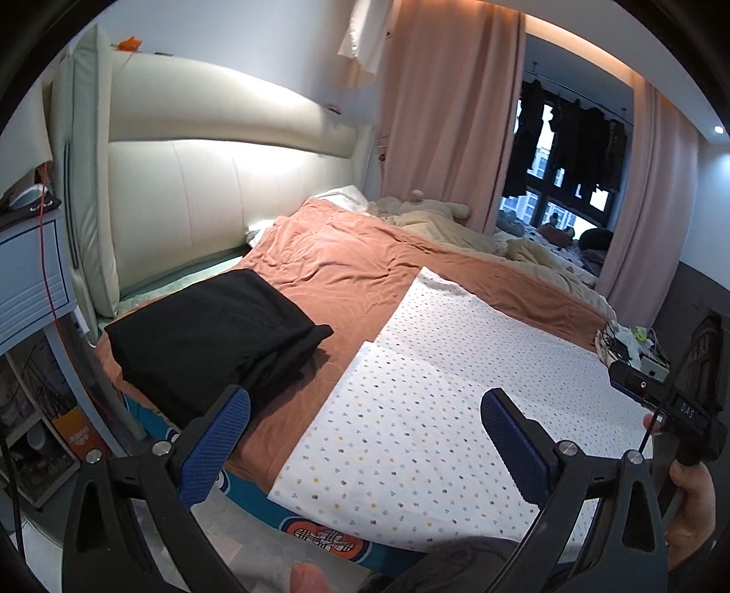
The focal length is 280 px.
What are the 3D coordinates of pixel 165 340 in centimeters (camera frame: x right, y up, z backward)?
(-31.6, -5.1, -36.6)

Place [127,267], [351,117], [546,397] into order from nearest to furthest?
[127,267], [546,397], [351,117]

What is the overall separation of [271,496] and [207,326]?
0.29m

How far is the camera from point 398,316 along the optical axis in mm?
837

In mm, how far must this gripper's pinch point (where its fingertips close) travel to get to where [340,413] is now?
372

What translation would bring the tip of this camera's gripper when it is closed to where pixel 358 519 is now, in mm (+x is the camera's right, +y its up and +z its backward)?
(-4, -249, -168)

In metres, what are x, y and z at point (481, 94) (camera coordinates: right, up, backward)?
(0.739, 1.330, -1.233)

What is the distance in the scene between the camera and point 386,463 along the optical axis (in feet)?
1.29

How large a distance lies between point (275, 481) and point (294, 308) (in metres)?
0.33

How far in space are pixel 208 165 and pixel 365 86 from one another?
1.32 meters

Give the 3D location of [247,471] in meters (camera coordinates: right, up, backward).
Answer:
(-0.175, -0.247, -0.346)

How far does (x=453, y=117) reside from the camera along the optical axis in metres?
1.38

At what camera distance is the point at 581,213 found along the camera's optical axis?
193.5cm

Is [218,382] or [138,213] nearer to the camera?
[218,382]

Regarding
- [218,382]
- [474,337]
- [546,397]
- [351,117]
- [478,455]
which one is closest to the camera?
[218,382]

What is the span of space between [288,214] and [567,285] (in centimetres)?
129.6

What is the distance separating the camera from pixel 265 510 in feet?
1.34

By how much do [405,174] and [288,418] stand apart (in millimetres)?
1698

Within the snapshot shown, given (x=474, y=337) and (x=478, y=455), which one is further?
(x=474, y=337)

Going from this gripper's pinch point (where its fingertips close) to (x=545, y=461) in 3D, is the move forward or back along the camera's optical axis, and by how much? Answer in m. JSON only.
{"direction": "back", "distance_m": 0.068}

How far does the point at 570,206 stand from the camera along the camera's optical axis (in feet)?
6.48

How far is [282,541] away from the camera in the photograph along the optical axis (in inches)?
21.11

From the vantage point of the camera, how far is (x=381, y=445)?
0.43 metres

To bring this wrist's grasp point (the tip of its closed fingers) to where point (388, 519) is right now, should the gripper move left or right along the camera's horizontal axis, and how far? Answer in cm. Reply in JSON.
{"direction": "right", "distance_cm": 3.6}

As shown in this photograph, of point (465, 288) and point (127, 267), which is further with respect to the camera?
point (465, 288)

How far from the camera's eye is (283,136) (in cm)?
96.8

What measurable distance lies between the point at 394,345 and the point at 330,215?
70.1cm
